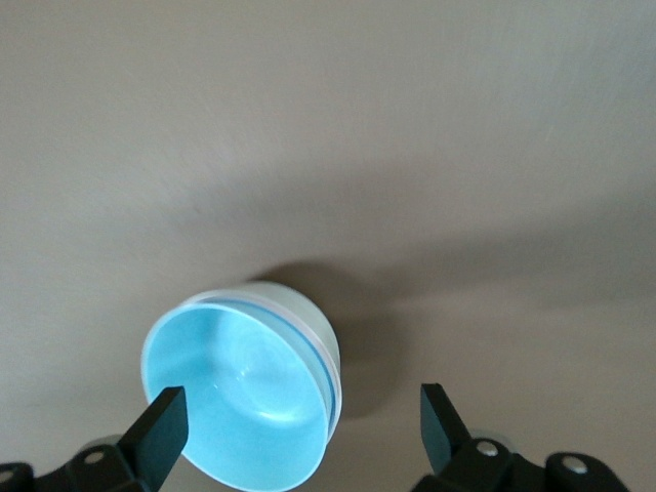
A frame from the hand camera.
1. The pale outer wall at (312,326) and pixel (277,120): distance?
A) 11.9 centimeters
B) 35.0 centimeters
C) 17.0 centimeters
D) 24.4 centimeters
A
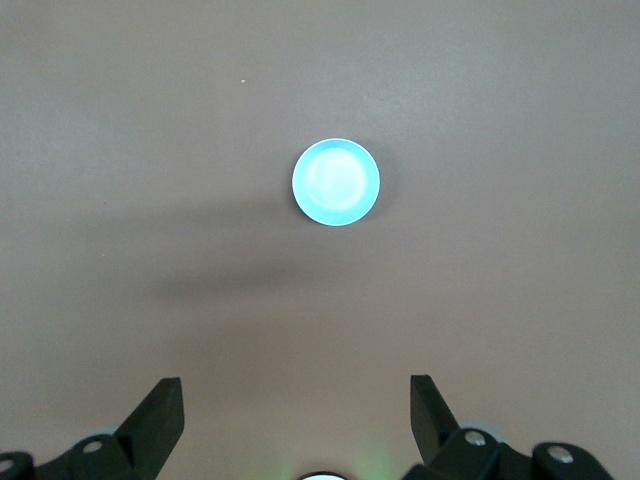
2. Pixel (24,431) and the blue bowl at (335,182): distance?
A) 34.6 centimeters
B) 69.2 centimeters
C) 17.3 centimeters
B
